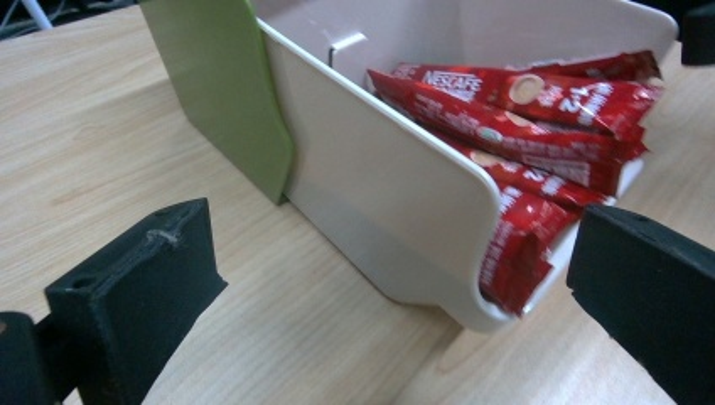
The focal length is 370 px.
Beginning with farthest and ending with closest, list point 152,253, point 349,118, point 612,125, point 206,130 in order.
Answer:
point 206,130, point 612,125, point 349,118, point 152,253

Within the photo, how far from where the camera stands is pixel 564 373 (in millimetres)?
165

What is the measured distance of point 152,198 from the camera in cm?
22.9

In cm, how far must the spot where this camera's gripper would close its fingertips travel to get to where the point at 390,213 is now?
2.2

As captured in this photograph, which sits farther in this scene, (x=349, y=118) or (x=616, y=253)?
(x=349, y=118)

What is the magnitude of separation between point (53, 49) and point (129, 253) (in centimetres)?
39.6

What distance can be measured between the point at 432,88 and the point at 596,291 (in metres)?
0.14

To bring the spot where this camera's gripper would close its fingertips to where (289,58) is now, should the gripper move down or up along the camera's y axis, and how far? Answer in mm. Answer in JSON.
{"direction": "up", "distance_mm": 56}

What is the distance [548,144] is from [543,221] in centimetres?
4.4

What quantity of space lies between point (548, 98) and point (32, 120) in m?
0.35

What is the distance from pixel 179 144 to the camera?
0.854 feet

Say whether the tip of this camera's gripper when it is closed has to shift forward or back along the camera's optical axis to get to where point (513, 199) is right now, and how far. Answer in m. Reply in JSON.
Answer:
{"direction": "forward", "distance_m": 0.018}

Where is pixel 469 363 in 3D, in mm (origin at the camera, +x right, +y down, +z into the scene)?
(53, 75, 168)

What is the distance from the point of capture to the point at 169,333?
2.70 inches

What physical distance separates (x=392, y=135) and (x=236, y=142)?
13.6 cm

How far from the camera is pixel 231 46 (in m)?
0.15

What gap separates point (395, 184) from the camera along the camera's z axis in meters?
0.11

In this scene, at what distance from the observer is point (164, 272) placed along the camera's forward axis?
67mm

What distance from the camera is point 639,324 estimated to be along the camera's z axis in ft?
0.22

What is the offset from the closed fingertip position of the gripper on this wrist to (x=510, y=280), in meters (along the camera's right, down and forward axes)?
(0.041, 0.020, 0.009)

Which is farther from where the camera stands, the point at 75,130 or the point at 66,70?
the point at 66,70

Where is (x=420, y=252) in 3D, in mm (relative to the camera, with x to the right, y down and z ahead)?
(24, 19, 135)

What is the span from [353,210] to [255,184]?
10.0 centimetres

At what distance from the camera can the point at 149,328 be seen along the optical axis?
0.06 metres

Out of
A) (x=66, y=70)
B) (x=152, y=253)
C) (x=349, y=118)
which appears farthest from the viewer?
(x=66, y=70)

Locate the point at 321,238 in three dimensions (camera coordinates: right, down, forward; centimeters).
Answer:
(-2.0, 2.1, 21.2)

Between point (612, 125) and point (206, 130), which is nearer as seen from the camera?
point (612, 125)
